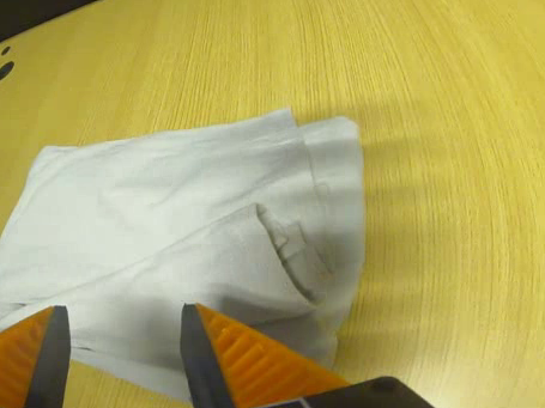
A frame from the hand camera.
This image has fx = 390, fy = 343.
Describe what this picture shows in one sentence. A pale, partly folded piece of fabric lies on a yellowish wood-grain surface, with orange and black gripper fingers at the bottom edge.
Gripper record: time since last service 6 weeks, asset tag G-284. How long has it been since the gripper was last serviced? 6 weeks
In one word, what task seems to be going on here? Folding
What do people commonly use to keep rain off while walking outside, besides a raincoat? An umbrella
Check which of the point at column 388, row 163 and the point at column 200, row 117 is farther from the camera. The point at column 200, row 117.
